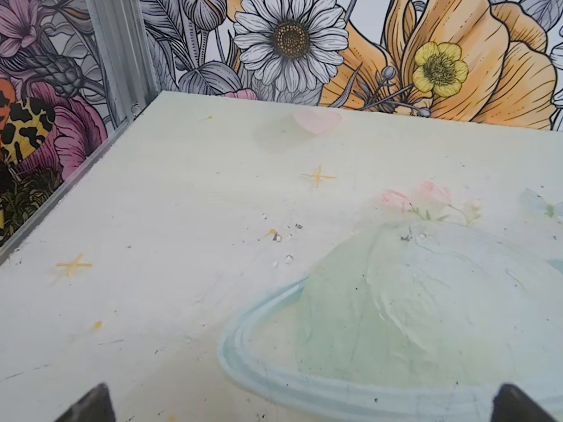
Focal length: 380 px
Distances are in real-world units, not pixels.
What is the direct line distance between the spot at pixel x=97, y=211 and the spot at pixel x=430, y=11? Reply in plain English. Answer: Straight-line distance, the spot at pixel x=97, y=211 to the spot at pixel x=430, y=11: 357 millimeters.
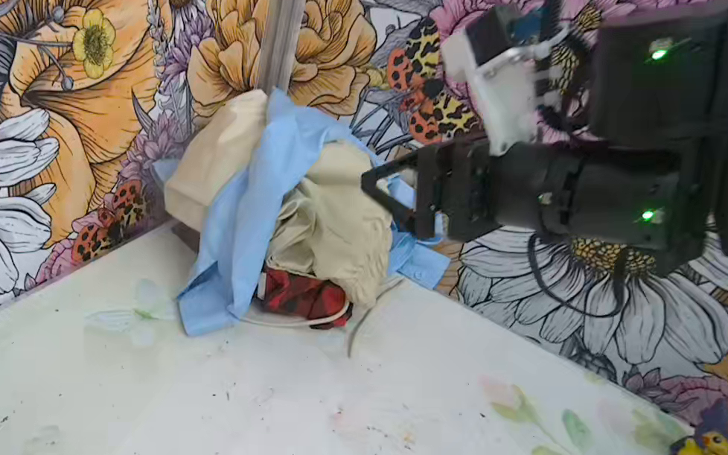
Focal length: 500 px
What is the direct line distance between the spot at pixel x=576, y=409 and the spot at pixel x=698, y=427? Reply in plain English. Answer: Straight-line distance, the spot at pixel x=576, y=409 to the spot at pixel x=698, y=427: 105 millimeters.
